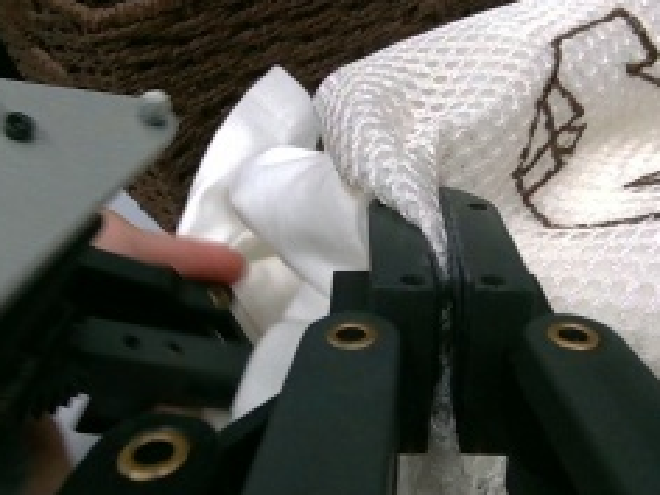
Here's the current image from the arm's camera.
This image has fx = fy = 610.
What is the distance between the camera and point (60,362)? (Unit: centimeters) approximately 13.7cm
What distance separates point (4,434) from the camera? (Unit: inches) approximately 4.8in
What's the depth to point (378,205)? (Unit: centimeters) approximately 10.5cm
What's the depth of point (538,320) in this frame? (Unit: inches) approximately 2.8in
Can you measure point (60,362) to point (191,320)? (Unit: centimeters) approximately 3.5cm
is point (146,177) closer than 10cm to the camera no
